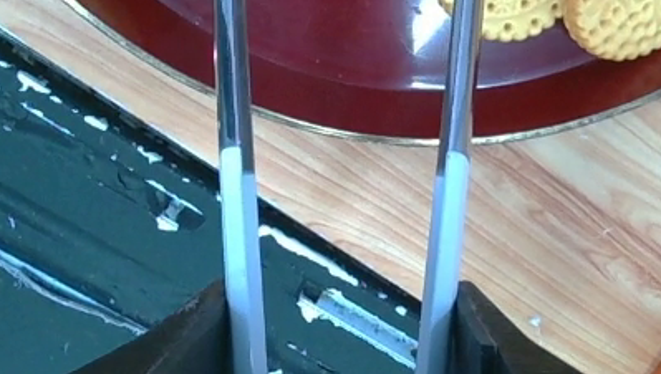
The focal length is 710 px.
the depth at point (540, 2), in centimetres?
21.1 centimetres.
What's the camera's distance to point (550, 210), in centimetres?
25.5 centimetres.
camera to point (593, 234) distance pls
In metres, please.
0.259 metres.
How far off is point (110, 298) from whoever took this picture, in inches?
10.6 inches.
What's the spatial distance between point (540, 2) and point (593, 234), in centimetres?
9.4 centimetres.
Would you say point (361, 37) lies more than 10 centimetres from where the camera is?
Yes.
